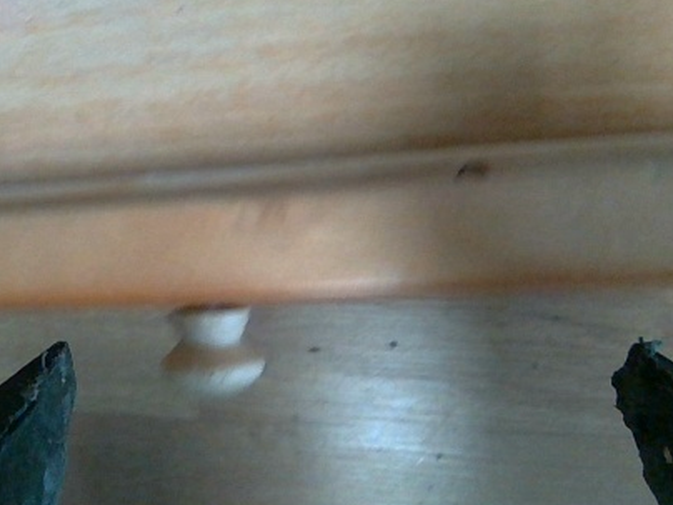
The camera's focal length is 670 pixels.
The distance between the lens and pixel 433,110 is 18.4 centimeters.
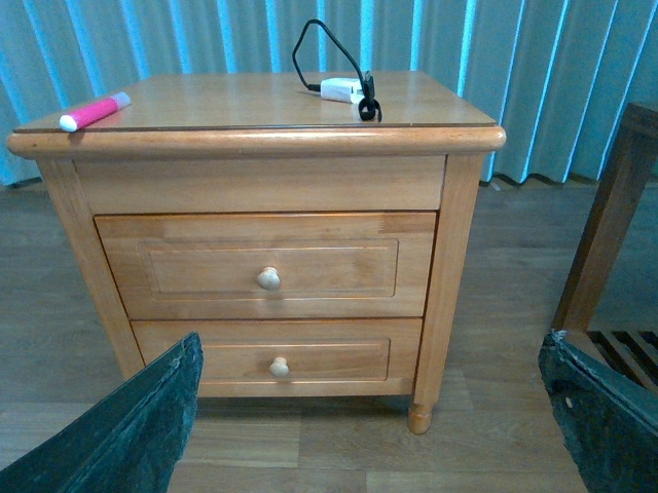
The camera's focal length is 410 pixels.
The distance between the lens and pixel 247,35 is 132.4 centimeters.
